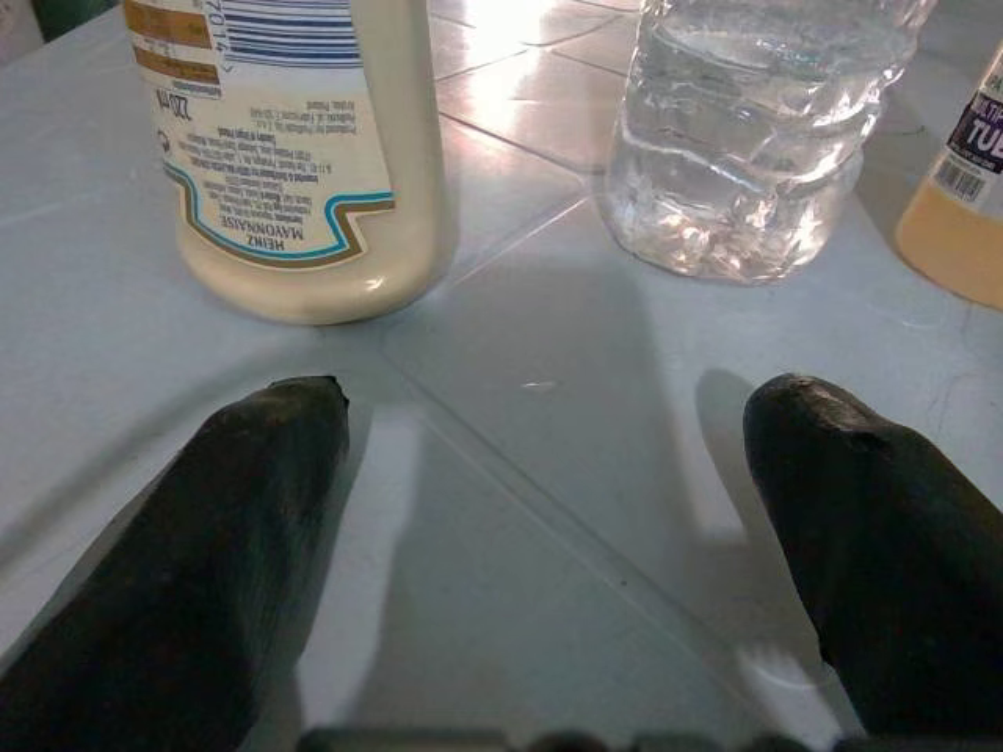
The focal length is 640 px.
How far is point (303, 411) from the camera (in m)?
0.089
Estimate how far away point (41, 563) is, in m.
0.091
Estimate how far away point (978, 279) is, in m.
0.160
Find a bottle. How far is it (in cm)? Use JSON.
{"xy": [298, 118], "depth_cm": 10.3}
